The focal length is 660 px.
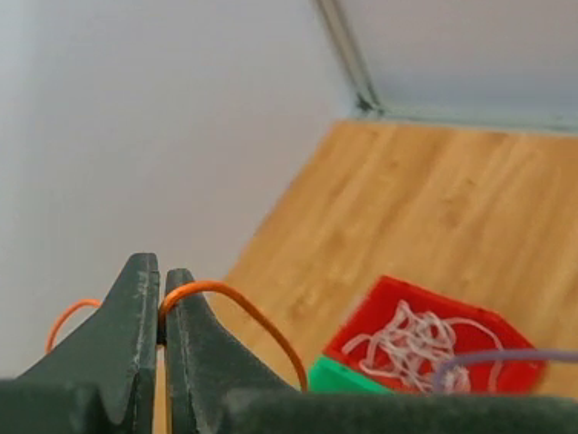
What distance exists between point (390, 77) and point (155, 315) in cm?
108.3

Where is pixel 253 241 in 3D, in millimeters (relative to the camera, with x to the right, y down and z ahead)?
(-58, 38, 1034)

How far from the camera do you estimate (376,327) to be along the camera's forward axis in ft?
2.497

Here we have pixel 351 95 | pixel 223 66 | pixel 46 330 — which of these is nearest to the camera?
pixel 46 330

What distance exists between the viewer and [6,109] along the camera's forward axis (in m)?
0.692

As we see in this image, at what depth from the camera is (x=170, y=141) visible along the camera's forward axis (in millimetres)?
884

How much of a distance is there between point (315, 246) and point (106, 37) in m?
0.416

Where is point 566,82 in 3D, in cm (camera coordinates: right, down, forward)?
(37.6, -18.8, 99.2)

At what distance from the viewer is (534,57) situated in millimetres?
981

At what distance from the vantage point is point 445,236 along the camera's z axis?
904 mm

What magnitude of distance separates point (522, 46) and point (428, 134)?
173mm

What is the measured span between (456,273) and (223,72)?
0.409m

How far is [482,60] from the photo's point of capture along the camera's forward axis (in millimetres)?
1031

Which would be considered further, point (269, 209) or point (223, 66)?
point (269, 209)

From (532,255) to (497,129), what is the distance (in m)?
0.240

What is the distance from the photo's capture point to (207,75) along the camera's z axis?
91.9 cm

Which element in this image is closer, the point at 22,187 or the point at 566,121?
the point at 22,187

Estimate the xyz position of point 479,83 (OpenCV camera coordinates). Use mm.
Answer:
(281, -203, 1064)

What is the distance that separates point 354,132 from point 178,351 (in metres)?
1.052

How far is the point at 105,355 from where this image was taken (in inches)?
3.50

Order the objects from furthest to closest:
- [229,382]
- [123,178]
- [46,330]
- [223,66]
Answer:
[223,66] → [123,178] → [46,330] → [229,382]

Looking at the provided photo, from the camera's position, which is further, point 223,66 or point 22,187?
point 223,66

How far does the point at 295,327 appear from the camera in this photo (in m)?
0.892
